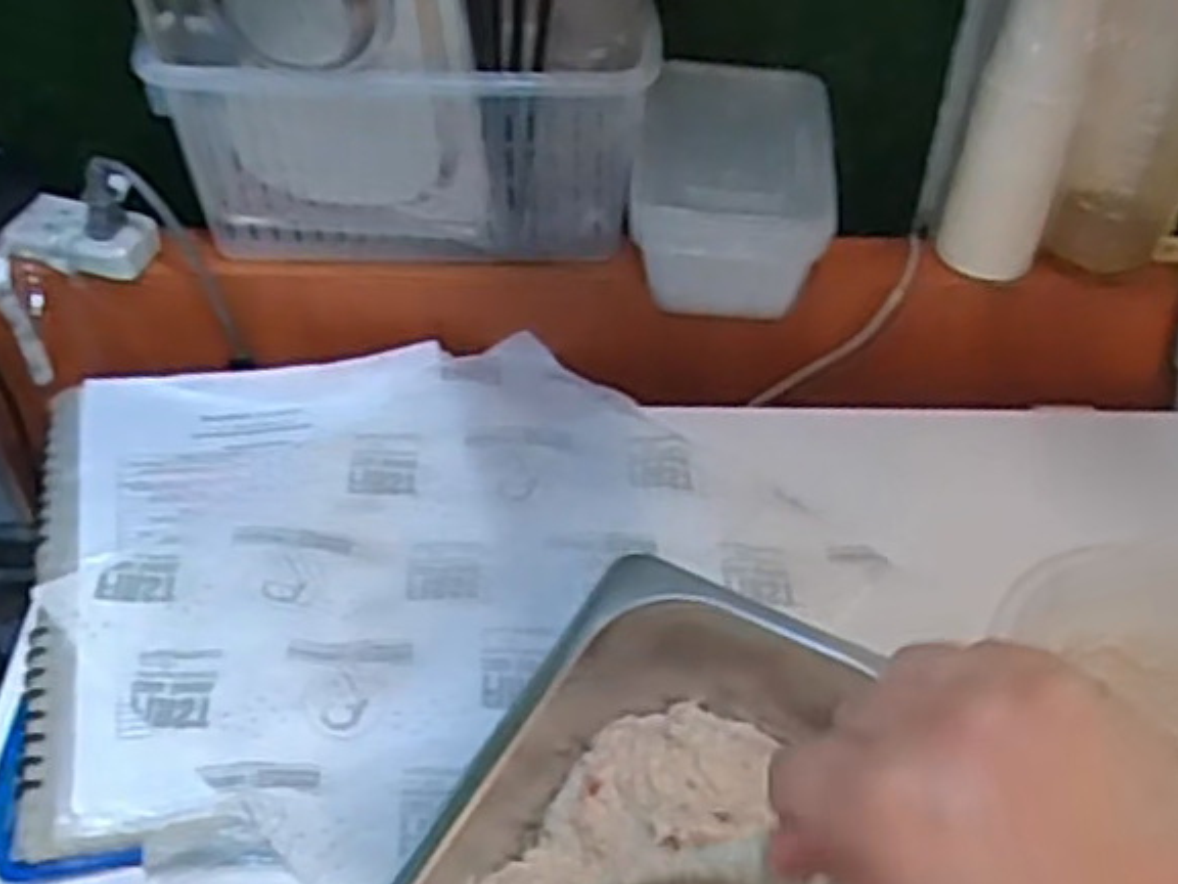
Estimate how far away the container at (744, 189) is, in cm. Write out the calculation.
Edge pixels: (728, 64), (728, 317)
True size: about 15.9 cm
Apparent size = 317 - 64 = 253 px
Focal length: about 1260 px
Distance from the camera = focal length * true size / apparent size = 1260 * 15.9 / 253 = 79.2 cm
